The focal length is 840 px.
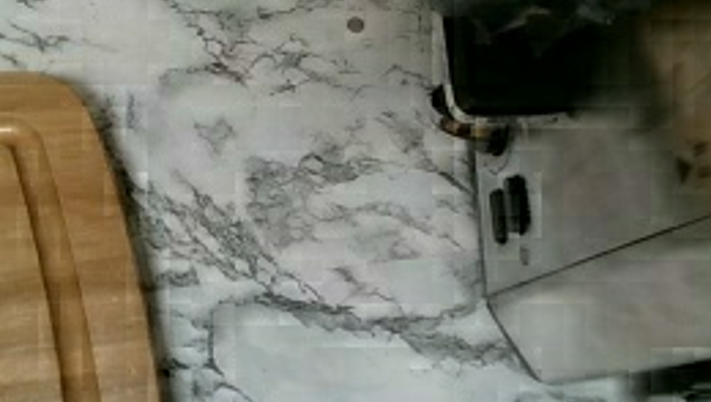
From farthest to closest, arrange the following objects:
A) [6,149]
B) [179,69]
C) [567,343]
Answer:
[179,69] > [6,149] > [567,343]

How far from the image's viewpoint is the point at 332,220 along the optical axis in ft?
0.937

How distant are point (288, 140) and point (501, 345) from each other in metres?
0.100

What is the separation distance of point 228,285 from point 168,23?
0.307 ft

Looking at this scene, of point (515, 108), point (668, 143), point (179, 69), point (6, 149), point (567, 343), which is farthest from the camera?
point (179, 69)

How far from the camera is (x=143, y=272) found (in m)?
0.273

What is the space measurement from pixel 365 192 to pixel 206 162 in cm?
5.5

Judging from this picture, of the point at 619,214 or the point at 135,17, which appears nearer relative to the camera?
the point at 619,214

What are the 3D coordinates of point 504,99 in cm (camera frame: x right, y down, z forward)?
(3.4, -2.3, 19.2)

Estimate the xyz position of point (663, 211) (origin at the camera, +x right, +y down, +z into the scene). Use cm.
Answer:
(5.8, 0.2, 16.0)

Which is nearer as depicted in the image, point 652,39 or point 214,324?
point 652,39

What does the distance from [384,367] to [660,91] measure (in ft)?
0.483

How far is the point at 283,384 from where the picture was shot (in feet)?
0.890

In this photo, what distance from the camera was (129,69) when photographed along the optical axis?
0.287 metres

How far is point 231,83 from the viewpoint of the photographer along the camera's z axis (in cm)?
29.1

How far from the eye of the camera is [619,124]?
17.4 cm

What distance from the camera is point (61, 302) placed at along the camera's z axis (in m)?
0.250

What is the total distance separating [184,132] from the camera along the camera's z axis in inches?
11.23

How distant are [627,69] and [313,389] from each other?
0.493 feet

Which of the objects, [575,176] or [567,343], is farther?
[567,343]

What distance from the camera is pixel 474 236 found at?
291 mm

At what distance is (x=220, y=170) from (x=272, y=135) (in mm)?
22

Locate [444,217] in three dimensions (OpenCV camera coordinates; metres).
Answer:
(0.031, 0.006, 0.291)
